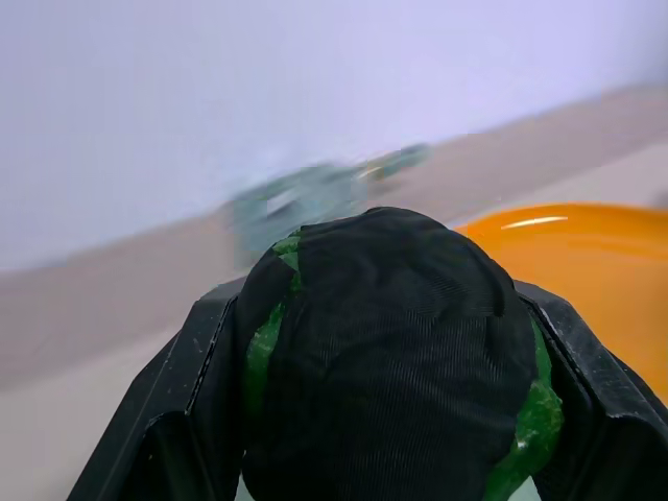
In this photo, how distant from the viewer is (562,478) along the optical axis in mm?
64

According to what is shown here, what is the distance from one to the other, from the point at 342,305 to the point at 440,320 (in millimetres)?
15

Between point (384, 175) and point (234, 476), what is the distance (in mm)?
391

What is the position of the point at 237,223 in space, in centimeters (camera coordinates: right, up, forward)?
(-9.2, 2.7, 39.5)

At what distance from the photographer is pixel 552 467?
66 millimetres

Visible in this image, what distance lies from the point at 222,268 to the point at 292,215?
0.274ft

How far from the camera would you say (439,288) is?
2.61 inches

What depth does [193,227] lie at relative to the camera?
0.41 m

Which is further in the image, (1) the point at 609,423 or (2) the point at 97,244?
(2) the point at 97,244

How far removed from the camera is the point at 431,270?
2.70 inches

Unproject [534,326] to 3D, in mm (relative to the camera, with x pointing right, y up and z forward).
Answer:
(35, -13, 71)

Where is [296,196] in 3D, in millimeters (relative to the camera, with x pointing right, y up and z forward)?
(-36, 54, 403)

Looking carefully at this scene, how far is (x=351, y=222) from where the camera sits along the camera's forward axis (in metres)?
0.08

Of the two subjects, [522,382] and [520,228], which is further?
[520,228]

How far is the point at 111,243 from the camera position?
0.40 meters

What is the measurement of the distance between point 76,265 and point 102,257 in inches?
0.88

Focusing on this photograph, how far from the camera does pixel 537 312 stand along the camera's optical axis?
0.07 metres

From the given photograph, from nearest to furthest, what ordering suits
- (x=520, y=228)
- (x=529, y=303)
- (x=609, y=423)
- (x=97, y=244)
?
(x=609, y=423) < (x=529, y=303) < (x=520, y=228) < (x=97, y=244)

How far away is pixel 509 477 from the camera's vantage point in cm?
6.2

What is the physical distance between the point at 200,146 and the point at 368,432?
1.289 feet

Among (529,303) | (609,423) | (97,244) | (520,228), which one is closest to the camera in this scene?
(609,423)

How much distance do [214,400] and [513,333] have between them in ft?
0.16
